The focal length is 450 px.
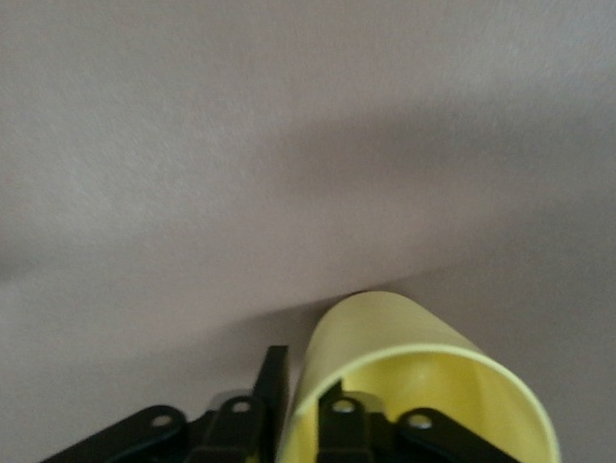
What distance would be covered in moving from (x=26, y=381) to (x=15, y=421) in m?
0.020

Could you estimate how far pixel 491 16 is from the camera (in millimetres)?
177

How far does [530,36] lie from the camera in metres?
0.178

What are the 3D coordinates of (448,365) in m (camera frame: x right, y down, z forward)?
(0.060, 0.057, 0.190)

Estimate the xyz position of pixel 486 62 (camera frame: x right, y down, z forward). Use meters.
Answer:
(0.073, -0.070, 0.180)

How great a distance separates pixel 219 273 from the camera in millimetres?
196

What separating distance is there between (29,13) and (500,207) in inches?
8.12

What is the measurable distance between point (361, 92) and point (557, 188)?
0.094 m

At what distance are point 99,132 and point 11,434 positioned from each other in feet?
0.462

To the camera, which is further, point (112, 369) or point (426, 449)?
point (112, 369)

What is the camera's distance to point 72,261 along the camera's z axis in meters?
0.196

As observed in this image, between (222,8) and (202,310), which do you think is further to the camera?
(202,310)

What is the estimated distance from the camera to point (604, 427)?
0.207 metres

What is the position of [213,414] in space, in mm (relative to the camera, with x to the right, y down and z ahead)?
(-26, 51, 127)

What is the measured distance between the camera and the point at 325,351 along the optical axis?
0.148m

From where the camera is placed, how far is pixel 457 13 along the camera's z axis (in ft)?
0.581

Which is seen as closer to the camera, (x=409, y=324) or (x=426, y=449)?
(x=426, y=449)

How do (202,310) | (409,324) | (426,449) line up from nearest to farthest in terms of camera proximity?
(426,449)
(409,324)
(202,310)

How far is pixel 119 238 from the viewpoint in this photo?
0.637 ft

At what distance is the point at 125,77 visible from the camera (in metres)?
0.183

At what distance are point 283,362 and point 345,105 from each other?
103 mm

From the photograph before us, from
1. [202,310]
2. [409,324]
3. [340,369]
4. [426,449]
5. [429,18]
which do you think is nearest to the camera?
[426,449]

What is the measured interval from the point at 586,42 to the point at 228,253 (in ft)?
0.570
